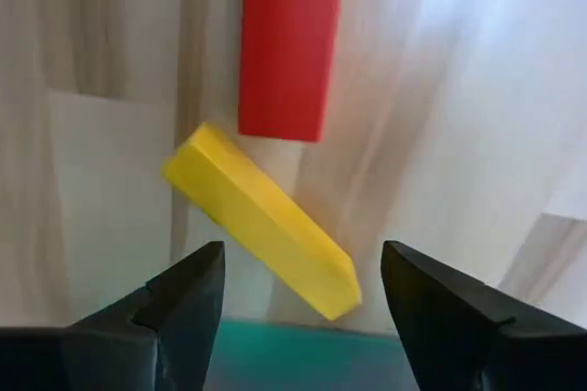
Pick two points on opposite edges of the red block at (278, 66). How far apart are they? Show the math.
Actual span: about 2.4 cm
Edge pixels: (241, 63), (330, 72)
Apparent span = sqrt((330 - 241)^2 + (72 - 63)^2) = 89 px
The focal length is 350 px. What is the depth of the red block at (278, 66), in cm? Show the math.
Distance = focal length * actual span / apparent span = 350 * 2.4 / 89 = 9.4 cm
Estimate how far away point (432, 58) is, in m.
0.105
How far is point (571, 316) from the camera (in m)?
0.148
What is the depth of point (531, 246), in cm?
13.3
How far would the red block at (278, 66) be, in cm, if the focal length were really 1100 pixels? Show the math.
Distance = focal length * actual span / apparent span = 1100 * 2.4 / 89 = 29.7 cm
